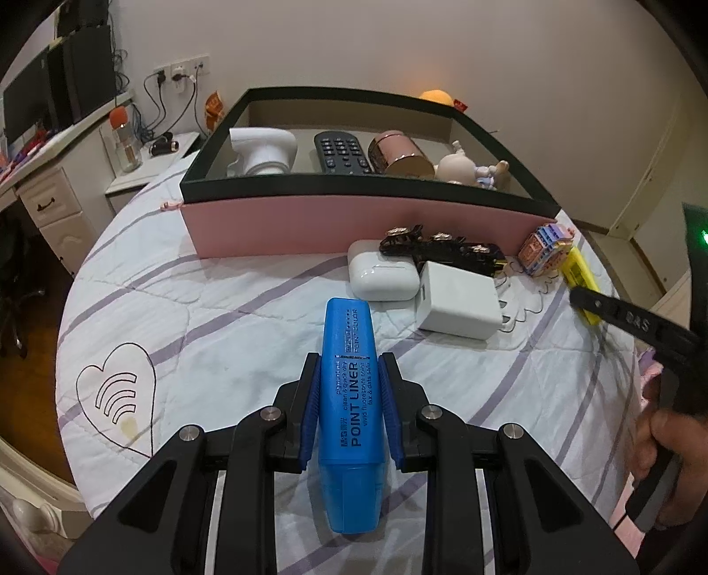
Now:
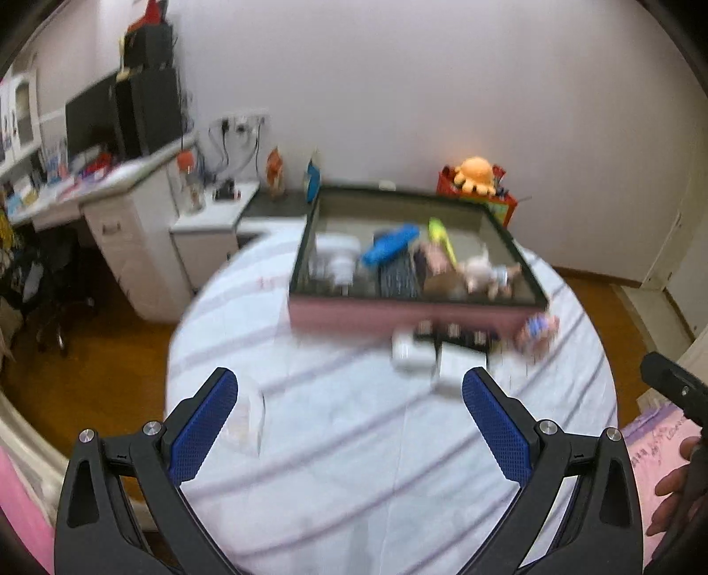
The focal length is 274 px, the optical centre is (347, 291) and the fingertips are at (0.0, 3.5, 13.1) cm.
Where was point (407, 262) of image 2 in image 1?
[362, 162]
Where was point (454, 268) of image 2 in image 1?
[425, 156]
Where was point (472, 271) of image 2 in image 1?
[448, 166]
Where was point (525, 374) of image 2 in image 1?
[540, 304]
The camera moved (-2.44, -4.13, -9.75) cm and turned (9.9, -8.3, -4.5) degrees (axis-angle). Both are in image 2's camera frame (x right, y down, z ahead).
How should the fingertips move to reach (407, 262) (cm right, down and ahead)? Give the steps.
In image 1: (362, 162)
Lens distortion: too large to triangulate
Depth ≈ 33.1 cm
Right of the camera ≈ 7.4 cm
Down from the camera ≈ -3.6 cm
Offset = (right, down, depth) − fingertips = (7.4, -3.6, 33.1) − (0.0, 3.5, 13.1) = (7.4, -7.1, 20.0) cm
Between the fingers? no
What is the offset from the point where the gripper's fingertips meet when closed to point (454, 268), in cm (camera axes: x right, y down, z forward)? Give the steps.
In image 1: (425, 156)
Lens distortion: too large to triangulate
Depth ≈ 29.3 cm
Right of the camera ≈ 12.2 cm
Down from the camera ≈ -2.6 cm
Offset = (right, down, depth) − fingertips = (12.2, -2.6, 29.3) − (0.0, 3.5, 13.1) = (12.2, -6.1, 16.2) cm
Between the fingers? no
